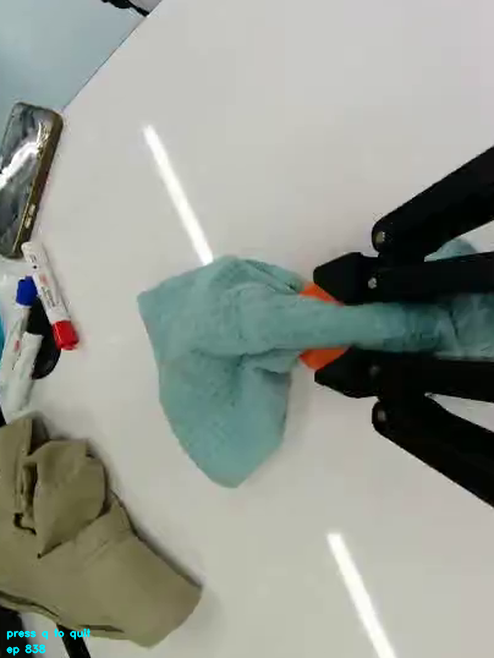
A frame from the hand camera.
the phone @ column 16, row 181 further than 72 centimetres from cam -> no
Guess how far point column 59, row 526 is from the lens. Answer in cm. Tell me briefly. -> The depth of point column 59, row 526 is 25.5 centimetres.
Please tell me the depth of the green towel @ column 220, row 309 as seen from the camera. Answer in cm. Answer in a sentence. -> Seen from the camera, the green towel @ column 220, row 309 lies at a depth of 14.6 centimetres.
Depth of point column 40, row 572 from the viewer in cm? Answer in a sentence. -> Measured from the camera, point column 40, row 572 is 27.6 centimetres away.
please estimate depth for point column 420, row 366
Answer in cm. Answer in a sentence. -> The estimated depth of point column 420, row 366 from the camera is 10.3 centimetres.
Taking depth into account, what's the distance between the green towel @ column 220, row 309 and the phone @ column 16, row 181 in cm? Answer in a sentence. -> Between the green towel @ column 220, row 309 and the phone @ column 16, row 181, the distance is 33.0 centimetres.
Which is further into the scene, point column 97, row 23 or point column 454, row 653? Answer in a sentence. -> For point column 97, row 23 versus point column 454, row 653, the deeper object is point column 97, row 23.
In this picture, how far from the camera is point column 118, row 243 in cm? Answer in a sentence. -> From the viewpoint of this photo, point column 118, row 243 is 27.7 centimetres away.
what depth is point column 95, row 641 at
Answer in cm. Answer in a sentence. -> Point column 95, row 641 has a depth from the camera of 29.7 centimetres.
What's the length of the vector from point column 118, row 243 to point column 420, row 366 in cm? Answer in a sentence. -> Taking depth into account, point column 118, row 243 and point column 420, row 366 are 26.9 centimetres apart.
